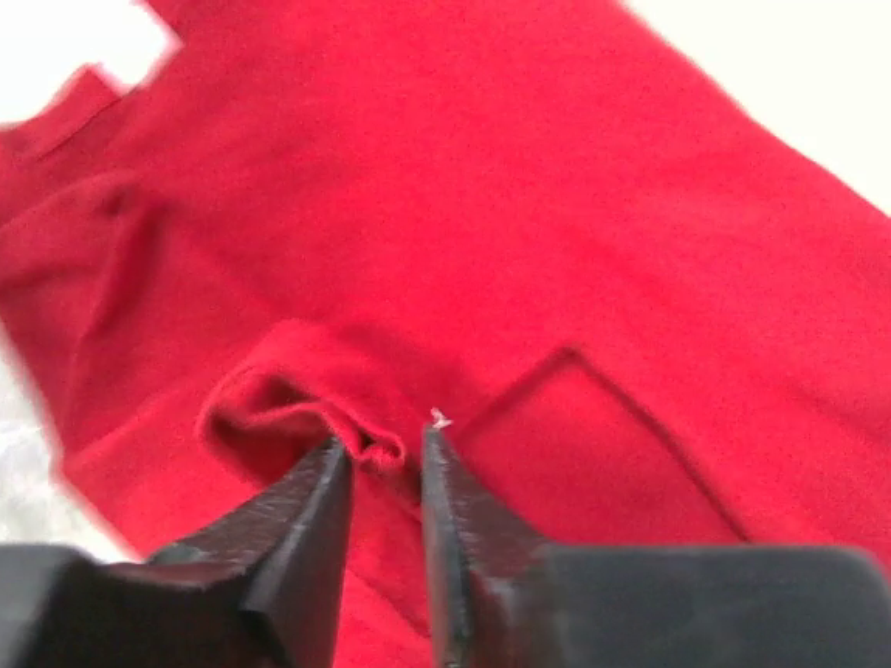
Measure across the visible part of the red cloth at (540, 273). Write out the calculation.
Physical size ≈ 28.0 cm
Edge pixels: (63, 469), (810, 163)
Apparent size = sqrt((810 - 63)^2 + (469 - 163)^2) = 807 px
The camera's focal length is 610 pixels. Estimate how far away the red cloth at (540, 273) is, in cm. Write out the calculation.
Distance = focal length * physical size / apparent size = 610 * 28.0 / 807 = 21.2 cm
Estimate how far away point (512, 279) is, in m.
0.208
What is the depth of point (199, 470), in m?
0.220
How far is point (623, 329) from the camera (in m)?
0.196
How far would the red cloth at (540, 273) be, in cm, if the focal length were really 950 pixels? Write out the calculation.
Distance = focal length * physical size / apparent size = 950 * 28.0 / 807 = 33.0 cm
